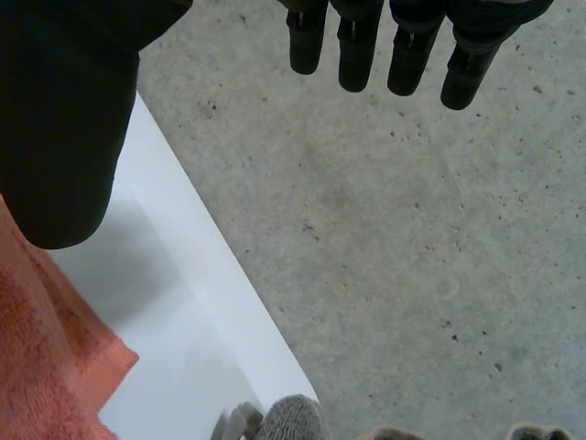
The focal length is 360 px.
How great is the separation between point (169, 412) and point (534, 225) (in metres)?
0.48

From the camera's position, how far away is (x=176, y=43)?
466 millimetres

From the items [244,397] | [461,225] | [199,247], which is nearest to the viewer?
[244,397]

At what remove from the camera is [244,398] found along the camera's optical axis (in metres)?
0.30

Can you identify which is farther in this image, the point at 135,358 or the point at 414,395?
the point at 414,395

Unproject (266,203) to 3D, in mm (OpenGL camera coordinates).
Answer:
(-31, 19, -485)

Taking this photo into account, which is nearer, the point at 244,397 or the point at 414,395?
the point at 244,397

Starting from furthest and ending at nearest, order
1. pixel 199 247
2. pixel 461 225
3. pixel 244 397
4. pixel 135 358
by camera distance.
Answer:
1. pixel 461 225
2. pixel 199 247
3. pixel 244 397
4. pixel 135 358

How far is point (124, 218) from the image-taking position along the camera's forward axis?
0.921 feet

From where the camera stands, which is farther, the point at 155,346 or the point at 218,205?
the point at 218,205

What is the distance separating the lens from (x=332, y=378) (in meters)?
0.51

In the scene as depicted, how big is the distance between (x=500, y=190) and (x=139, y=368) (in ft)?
1.50

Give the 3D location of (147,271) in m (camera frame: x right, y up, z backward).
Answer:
(-0.106, -0.041, -0.269)

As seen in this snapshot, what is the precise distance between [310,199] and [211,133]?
15.8 centimetres

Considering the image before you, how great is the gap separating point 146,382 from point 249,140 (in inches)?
13.22

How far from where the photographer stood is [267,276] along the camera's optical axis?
0.50 m

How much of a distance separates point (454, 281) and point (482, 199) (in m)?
0.12

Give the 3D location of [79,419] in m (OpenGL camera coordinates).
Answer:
(-0.091, -0.088, -0.155)

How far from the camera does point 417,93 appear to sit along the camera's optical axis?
1.494 ft

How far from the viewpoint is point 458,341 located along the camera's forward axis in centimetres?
49.1

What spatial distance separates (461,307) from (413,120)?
25.8 cm

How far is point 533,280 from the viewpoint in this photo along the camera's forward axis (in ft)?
1.55

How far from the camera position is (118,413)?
0.575 feet
